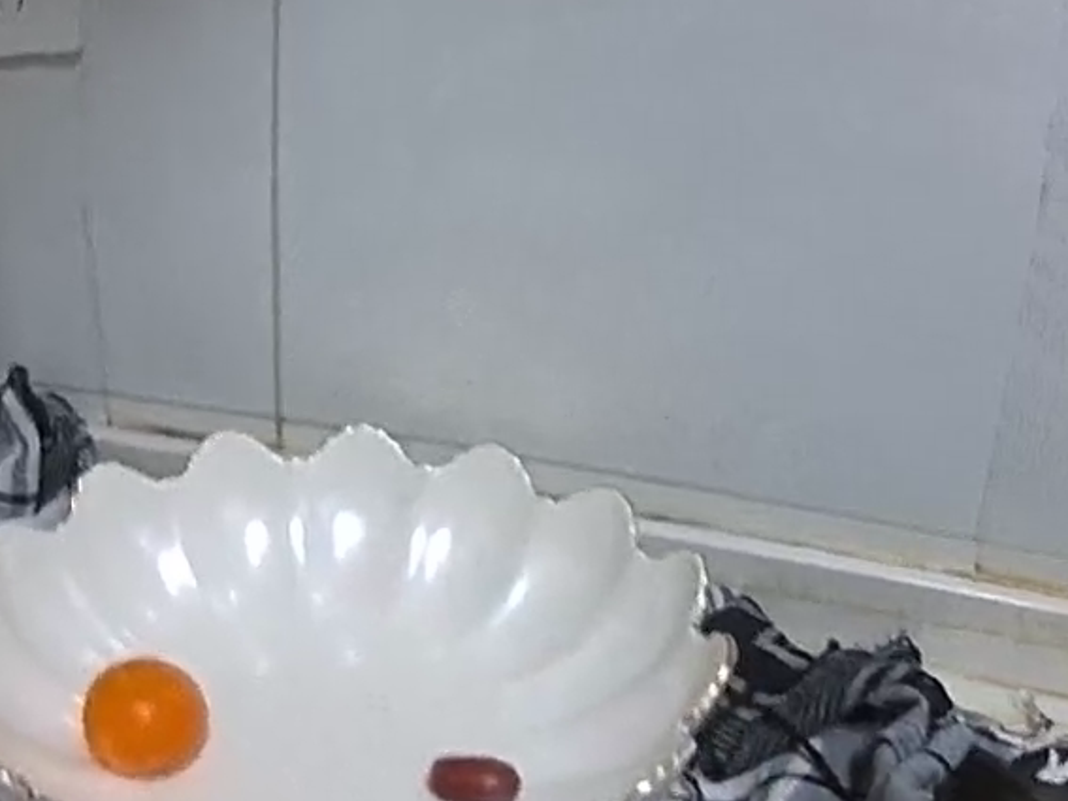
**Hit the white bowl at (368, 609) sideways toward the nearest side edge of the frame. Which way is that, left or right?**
Left.

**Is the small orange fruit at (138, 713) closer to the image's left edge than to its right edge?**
Yes.

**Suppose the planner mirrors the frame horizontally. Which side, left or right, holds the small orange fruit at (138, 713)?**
Right.

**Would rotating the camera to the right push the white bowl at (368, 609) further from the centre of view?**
Yes.

